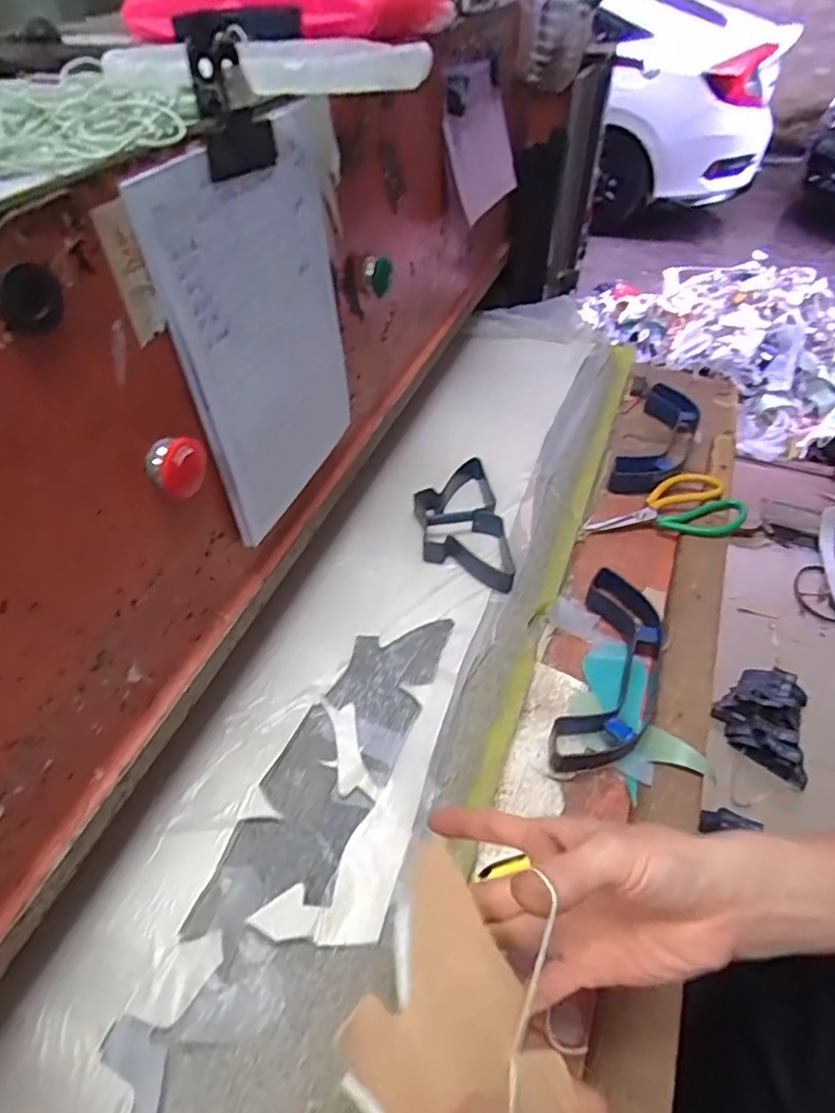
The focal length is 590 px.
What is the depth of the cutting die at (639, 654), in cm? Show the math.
Edge pixels: (619, 574), (566, 777)
Actual size ≈ 20.8 cm
Apparent size = √((619 - 566)² + (777 - 574)²) = 210 px
Distance = focal length × actual size / apparent size = 590 × 20.8 / 210 = 58.4 cm
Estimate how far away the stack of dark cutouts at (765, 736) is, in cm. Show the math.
Edge pixels: (790, 672), (791, 786)
Actual size ≈ 29.4 cm
Apparent size = √((791 - 790)² + (786 - 672)²) = 114 px
Distance = focal length × actual size / apparent size = 590 × 29.4 / 114 = 152.2 cm
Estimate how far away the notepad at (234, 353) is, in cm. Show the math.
Edge pixels: (128, 178), (260, 544)
Actual size ≈ 30.0 cm
Apparent size = √((260 - 128)² + (544 - 178)²) = 389 px
Distance = focal length × actual size / apparent size = 590 × 30.0 / 389 = 45.5 cm
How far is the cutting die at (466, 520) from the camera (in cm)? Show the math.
Edge pixels: (469, 459), (505, 594)
Actual size ≈ 16.4 cm
Apparent size = √((505 - 469)² + (594 - 459)²) = 140 px
Distance = focal length × actual size / apparent size = 590 × 16.4 / 140 = 69.1 cm
